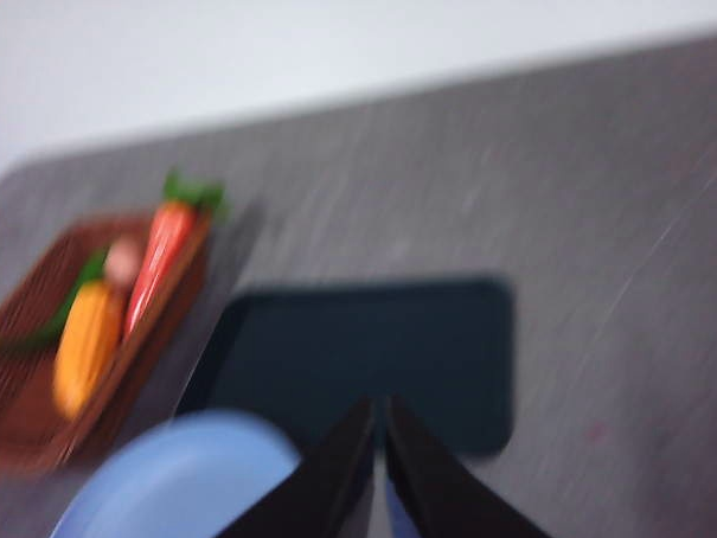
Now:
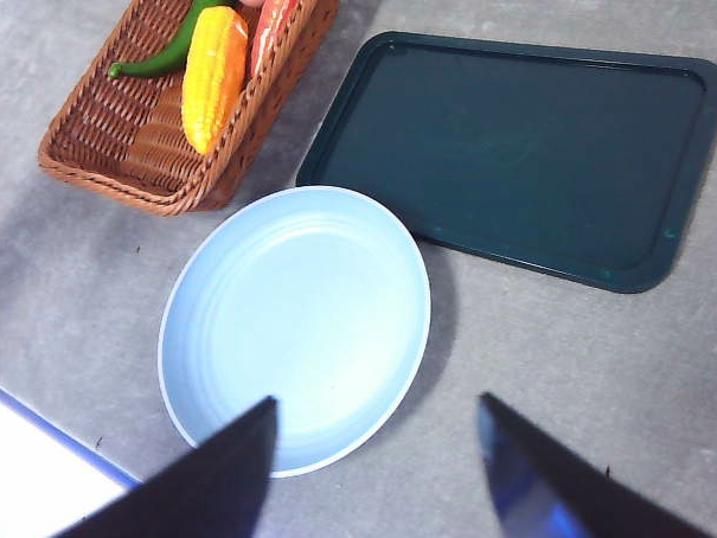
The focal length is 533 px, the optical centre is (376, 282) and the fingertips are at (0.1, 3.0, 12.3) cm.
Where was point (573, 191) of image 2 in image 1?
[421, 383]
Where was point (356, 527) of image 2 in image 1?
out of view
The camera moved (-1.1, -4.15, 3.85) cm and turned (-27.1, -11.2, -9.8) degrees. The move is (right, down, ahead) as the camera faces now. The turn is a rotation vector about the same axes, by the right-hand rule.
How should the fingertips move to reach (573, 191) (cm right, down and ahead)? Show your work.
Match in image 1: (421, 383)
Lens distortion: small
With the camera's turn undone = (421, 383) rotated by (27.1, 11.2, 9.8) degrees = (536, 141)
Shift in y = 141 - 191 = -50 px
Pixels from centre = 141 - 282 = -141 px
Depth = (focal length * move down - pixels from centre * move ahead) / shift = (533 * (-4.15) - (-141) * 3.85) / (-50) = (-2211.95 - (-542.85)) / (-50) = -1669.1 / (-50) = 33.4 cm
Right of the camera = (x - centre x) * depth / focal length = (573 - 376) * 33.4 / 533 = 12.3 cm
Down from the camera = (y - centre y) * depth / focal length = (191 - 282) * 33.4 / 533 = -5.7 cm
Offset = (right, down, depth) - fingertips = (12.3, -5.7, 33.4) - (0.1, 3.0, 12.3) = (12.2, -8.7, 21.1) cm
Between the fingers? no
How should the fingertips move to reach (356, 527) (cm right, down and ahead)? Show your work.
Match in image 1: out of view, so can't triangulate
Depth by eye ~ 31.0 cm
Right of the camera = (x - centre x) * depth / focal length = (356 - 376) * 31.0 / 533 = -1.2 cm
Down from the camera = (y - centre y) * depth / focal length = (527 - 282) * 31.0 / 533 = 14.2 cm
Offset = (right, down, depth) - fingertips = (-1.2, 14.2, 31.0) - (0.1, 3.0, 12.3) = (-1.3, 11.2, 18.7) cm
Between the fingers? no
